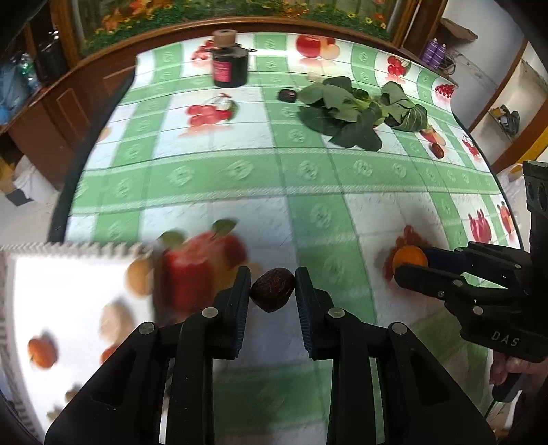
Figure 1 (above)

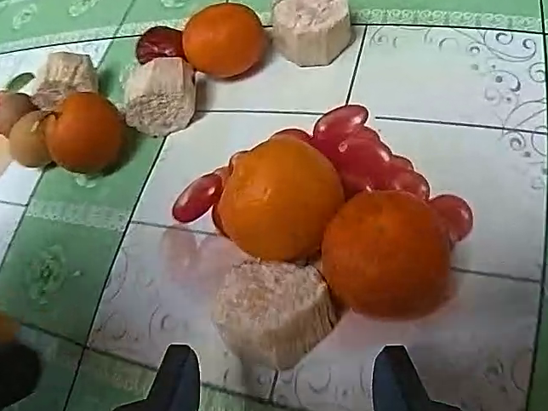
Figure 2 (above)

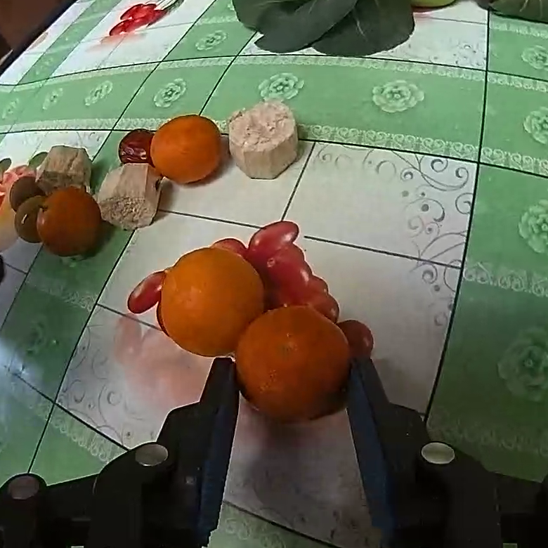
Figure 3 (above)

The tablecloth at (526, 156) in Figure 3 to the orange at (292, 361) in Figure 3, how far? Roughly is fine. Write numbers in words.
Twelve centimetres

